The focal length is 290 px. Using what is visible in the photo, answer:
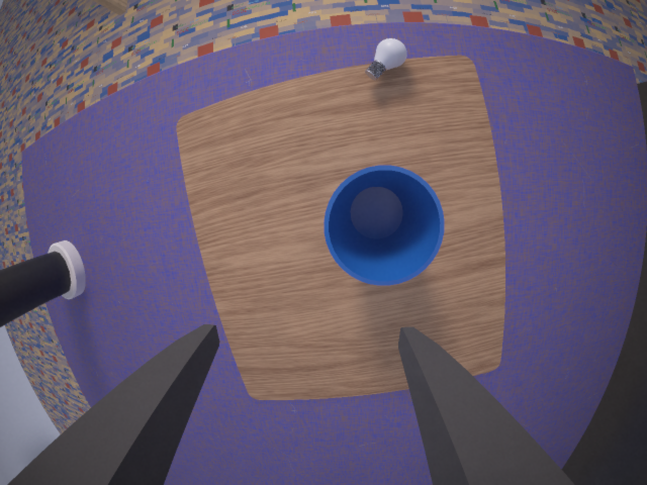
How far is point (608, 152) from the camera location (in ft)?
0.686

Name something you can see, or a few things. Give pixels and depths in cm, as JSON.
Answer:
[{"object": "bulb", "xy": [386, 58], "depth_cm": 20.6}, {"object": "cup", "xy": [383, 225], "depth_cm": 25.6}]

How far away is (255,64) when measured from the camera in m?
0.243

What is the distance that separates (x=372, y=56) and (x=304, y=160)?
0.398 feet

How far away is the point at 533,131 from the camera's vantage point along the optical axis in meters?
0.223

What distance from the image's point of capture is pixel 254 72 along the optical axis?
24.5 centimetres

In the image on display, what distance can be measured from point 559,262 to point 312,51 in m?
0.342

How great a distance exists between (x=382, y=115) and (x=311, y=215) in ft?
0.372

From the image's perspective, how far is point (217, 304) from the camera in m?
0.299

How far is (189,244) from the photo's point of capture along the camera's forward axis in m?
0.291

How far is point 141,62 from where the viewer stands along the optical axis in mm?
1145

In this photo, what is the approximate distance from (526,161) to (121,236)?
18.43 inches

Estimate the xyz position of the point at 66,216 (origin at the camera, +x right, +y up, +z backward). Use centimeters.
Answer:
(-38.8, 3.9, -31.2)

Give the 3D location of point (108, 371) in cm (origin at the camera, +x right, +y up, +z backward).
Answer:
(-37.0, -22.2, -36.5)

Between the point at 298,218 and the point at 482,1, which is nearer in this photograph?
the point at 298,218

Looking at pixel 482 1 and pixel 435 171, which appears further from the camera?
pixel 482 1

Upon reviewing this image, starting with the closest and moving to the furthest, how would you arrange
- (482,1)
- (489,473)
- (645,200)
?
(489,473) → (645,200) → (482,1)

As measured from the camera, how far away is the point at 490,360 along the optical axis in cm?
27.5
